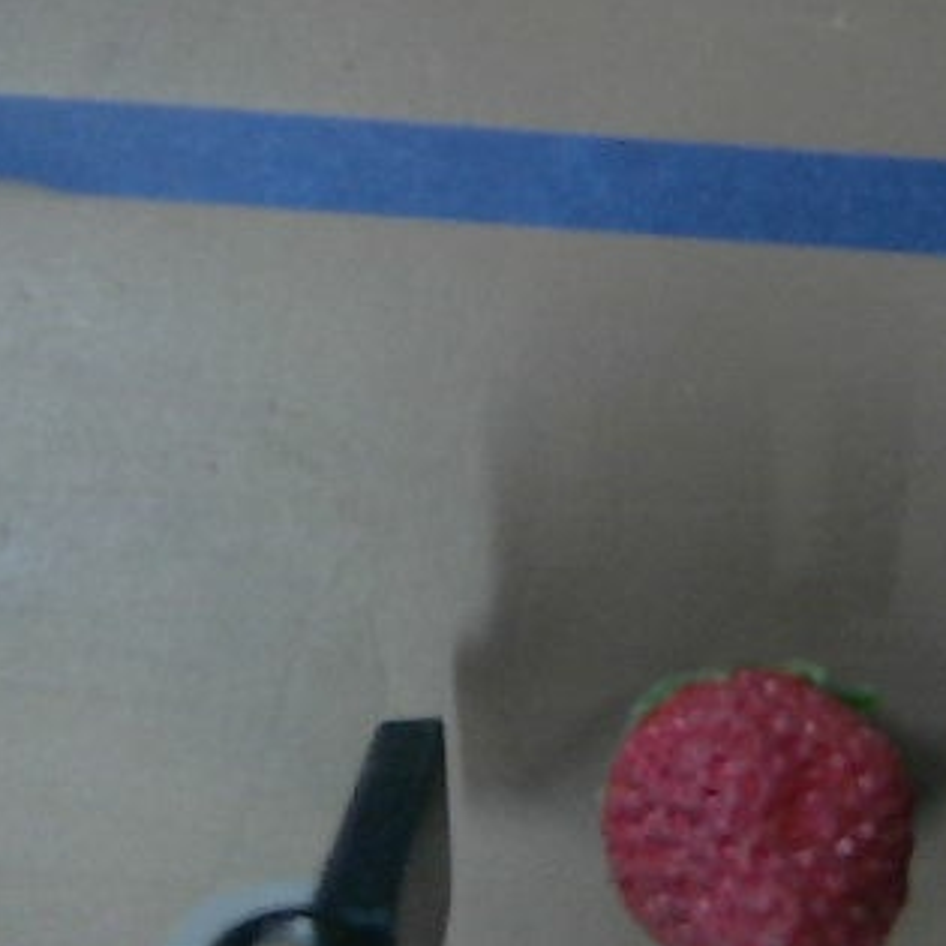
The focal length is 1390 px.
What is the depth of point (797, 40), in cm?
14.2
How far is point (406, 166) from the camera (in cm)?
14.6
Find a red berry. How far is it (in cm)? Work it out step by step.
Location: (758, 815)
Opposite edges: (647, 713), (878, 944)
Apparent size = sqrt((878 - 647)^2 + (944 - 713)^2) = 327 px
Real size: about 3.1 cm
Depth = focal length * real size / apparent size = 1390 * 3.1 / 327 = 13.2 cm
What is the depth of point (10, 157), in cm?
14.7
